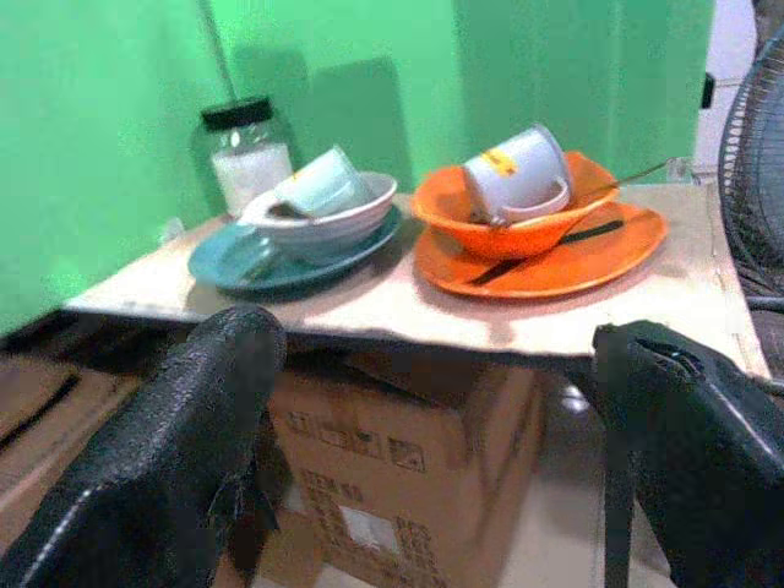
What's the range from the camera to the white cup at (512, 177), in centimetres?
roughly 43.0 cm
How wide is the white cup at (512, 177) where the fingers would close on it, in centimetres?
roughly 8.5 cm
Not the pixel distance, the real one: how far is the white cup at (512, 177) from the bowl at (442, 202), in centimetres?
roughly 7.8 cm
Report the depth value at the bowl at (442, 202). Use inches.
roughly 19.1 in
